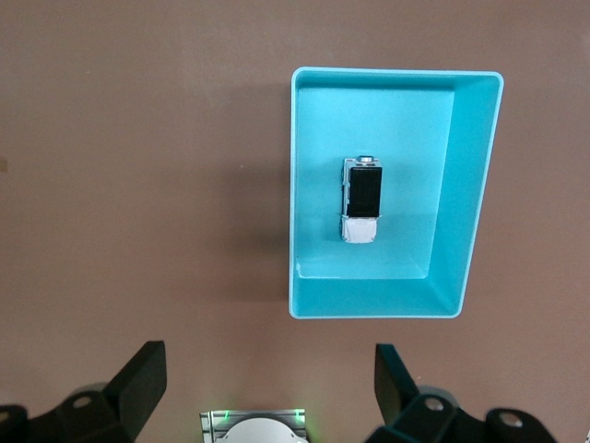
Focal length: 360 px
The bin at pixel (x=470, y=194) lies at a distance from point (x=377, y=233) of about 0.151 m.
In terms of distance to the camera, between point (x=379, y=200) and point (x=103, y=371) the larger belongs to point (x=103, y=371).
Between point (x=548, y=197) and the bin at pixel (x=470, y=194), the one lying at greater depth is point (x=548, y=197).
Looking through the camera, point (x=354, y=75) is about 0.411 m away.
